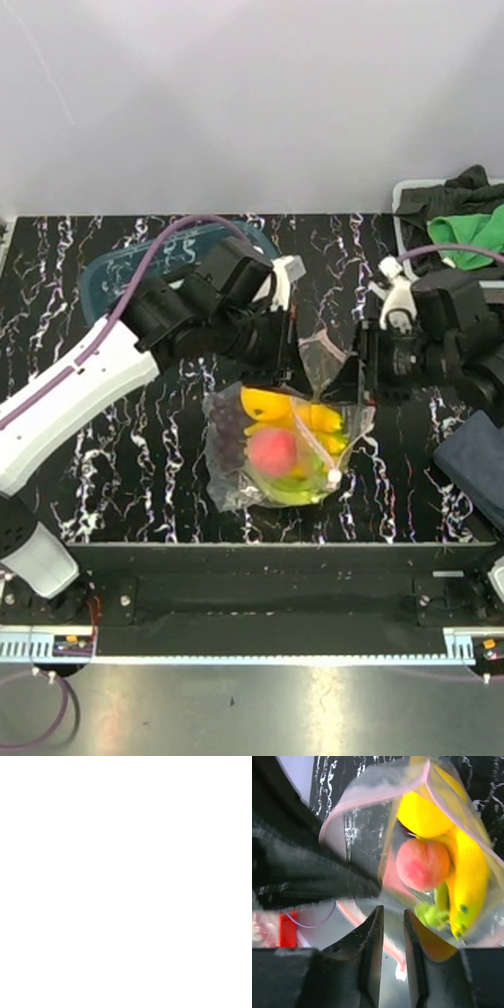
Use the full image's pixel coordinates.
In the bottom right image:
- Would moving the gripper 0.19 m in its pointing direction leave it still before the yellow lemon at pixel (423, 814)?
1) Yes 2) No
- 2
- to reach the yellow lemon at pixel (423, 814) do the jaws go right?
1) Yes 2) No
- 1
